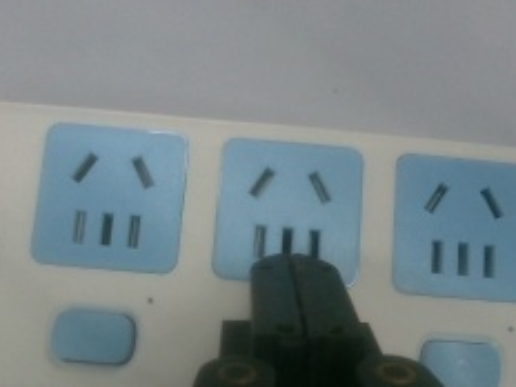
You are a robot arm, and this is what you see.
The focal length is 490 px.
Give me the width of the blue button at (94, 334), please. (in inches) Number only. 0.4
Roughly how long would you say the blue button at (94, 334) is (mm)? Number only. 17
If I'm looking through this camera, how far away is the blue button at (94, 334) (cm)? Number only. 10.3
